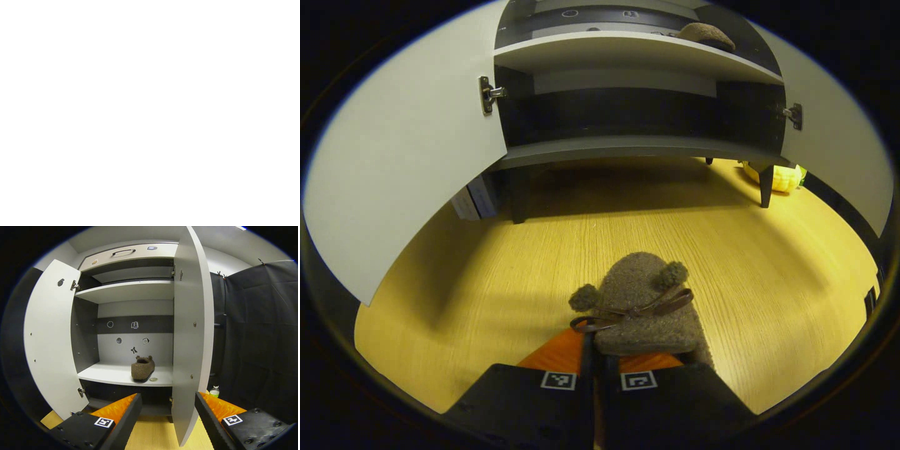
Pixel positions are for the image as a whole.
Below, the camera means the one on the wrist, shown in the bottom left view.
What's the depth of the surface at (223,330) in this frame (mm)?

970 millimetres

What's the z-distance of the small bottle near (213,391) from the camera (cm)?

52.7 centimetres

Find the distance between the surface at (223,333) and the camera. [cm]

97.3 centimetres

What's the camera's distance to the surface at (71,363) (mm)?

410 millimetres

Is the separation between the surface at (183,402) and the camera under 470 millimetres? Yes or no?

yes

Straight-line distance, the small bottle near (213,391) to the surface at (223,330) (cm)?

74.4 centimetres

